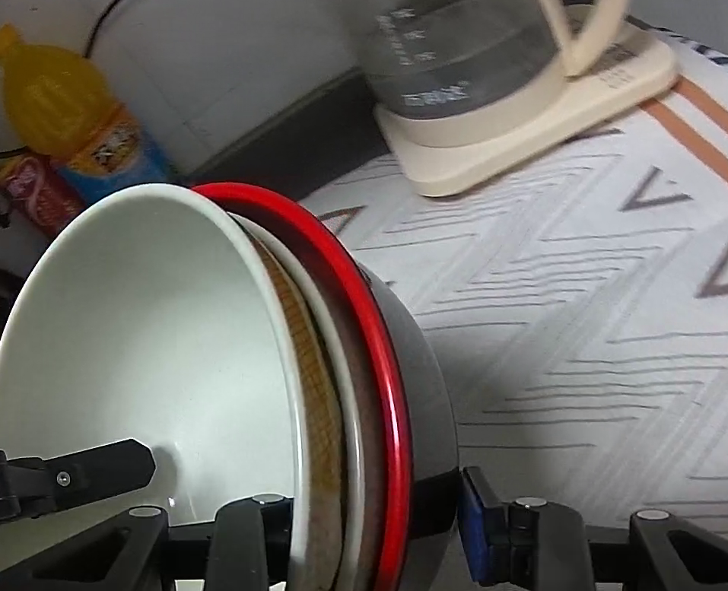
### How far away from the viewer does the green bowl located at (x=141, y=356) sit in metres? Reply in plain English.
About 0.186 m.

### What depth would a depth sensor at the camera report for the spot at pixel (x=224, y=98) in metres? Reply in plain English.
Roughly 0.516 m.

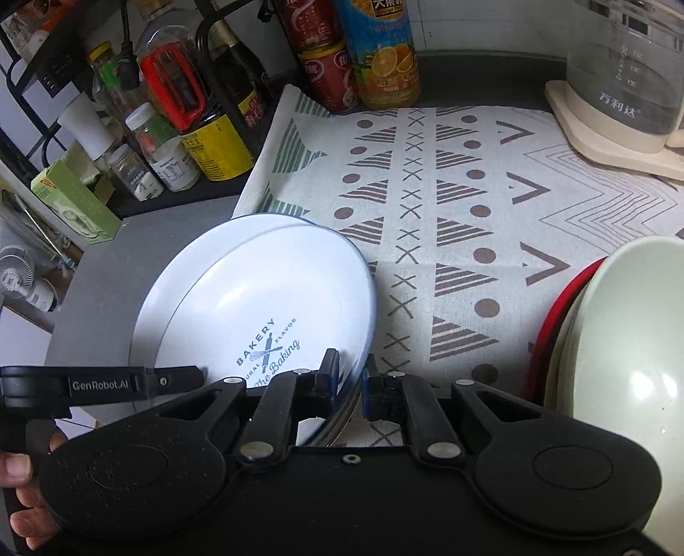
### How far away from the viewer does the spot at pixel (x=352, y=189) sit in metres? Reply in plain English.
About 0.310 m.

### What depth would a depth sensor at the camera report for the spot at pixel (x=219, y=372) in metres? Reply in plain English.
Roughly 0.196 m.

